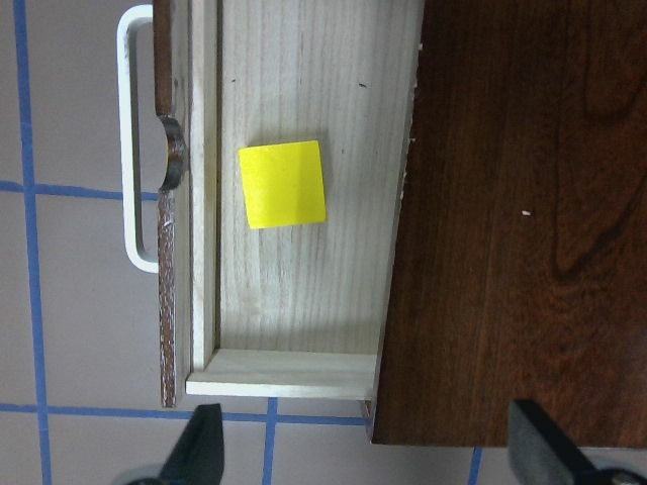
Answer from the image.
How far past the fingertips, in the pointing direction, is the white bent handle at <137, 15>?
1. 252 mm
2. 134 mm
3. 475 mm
2
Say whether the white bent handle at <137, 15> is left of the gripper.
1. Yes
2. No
1
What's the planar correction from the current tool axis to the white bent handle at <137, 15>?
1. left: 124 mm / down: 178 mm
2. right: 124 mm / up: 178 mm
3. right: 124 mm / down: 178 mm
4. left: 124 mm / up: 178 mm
4
